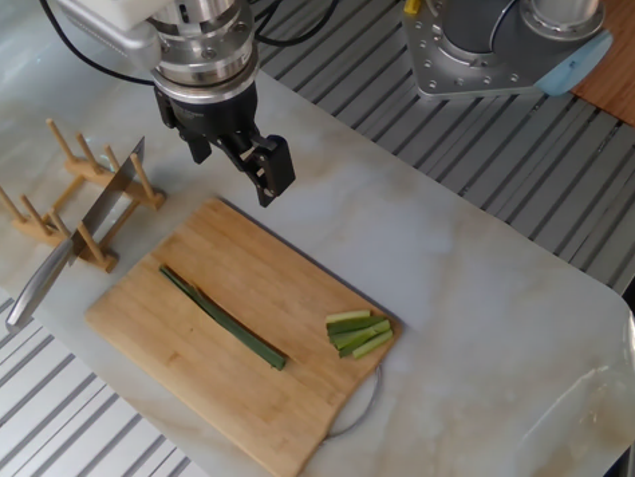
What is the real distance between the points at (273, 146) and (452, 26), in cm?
55.3
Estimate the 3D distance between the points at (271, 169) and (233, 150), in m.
0.043
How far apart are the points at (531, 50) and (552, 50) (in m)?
0.032
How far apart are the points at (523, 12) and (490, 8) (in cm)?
6.9
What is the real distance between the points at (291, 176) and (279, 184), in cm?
1.4
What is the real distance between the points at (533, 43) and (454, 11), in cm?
15.6
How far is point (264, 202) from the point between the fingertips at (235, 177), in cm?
5.1
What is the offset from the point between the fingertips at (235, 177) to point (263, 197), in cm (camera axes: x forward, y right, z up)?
-3.4, 3.4, -2.3
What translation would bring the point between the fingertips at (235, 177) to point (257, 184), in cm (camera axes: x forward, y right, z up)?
-5.8, 3.3, -1.2
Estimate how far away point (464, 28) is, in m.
0.961
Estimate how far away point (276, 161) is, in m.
0.560
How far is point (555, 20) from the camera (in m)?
0.814
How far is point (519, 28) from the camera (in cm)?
87.4
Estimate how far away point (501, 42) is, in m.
0.912
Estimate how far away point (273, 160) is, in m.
0.548
